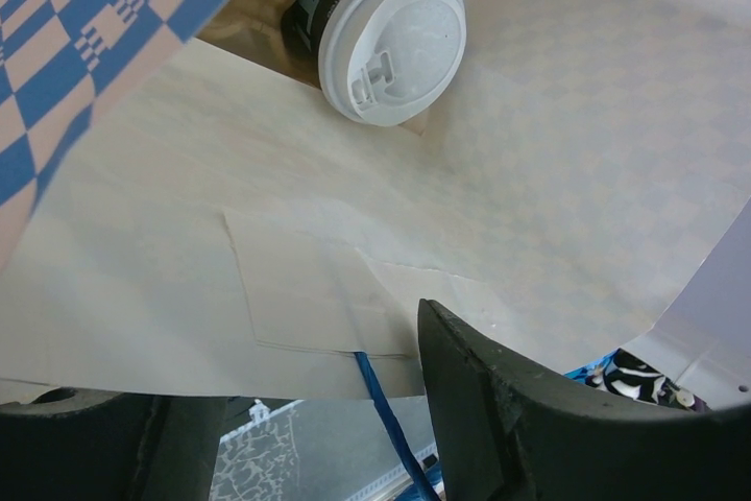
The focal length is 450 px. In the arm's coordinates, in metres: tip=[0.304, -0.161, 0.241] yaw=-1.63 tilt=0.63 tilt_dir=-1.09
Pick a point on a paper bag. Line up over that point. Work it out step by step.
Paper bag: at (237, 244)
Spot straight below the gripper: (326, 309)
Offset right in the picture ≈ -0.020 m
Offset up in the picture ≈ 0.020 m
Picture right, in the arm's axes = (cos(yaw), sin(yaw)) = (cos(-1.63), sin(-1.63)) = (-0.059, -0.998)
Picture up, in the arm's axes = (-sin(yaw), cos(yaw)) = (0.998, -0.059)
Move = offset right × picture right + offset up × picture up = -0.020 × (-0.059, -0.998) + 0.020 × (0.998, -0.059) = (0.021, 0.019) m
Goal = tip + move = (0.304, -0.161) + (0.021, 0.019) = (0.325, -0.142) m
Distance to move = √(0.021² + 0.019²) = 0.028 m
Lined up already (within 0.02 m)? 0.028 ≥ 0.02, so no
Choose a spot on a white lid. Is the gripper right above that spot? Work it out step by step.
White lid: at (394, 41)
Spot straight below the gripper: (326, 309)
Offset right in the picture ≈ 0.112 m
Offset up in the picture ≈ 0.062 m
Picture right, in the arm's axes = (cos(yaw), sin(yaw)) = (cos(-1.63), sin(-1.63)) = (-0.059, -0.998)
Picture up, in the arm's axes = (-sin(yaw), cos(yaw)) = (0.998, -0.059)
Move = offset right × picture right + offset up × picture up = 0.112 × (-0.059, -0.998) + 0.062 × (0.998, -0.059) = (0.055, -0.115) m
Goal = tip + move = (0.304, -0.161) + (0.055, -0.115) = (0.359, -0.276) m
Distance to move = √(0.055² + (-0.115)²) = 0.127 m
Lined up (within 0.02 m)? 0.127 ≥ 0.02, so no
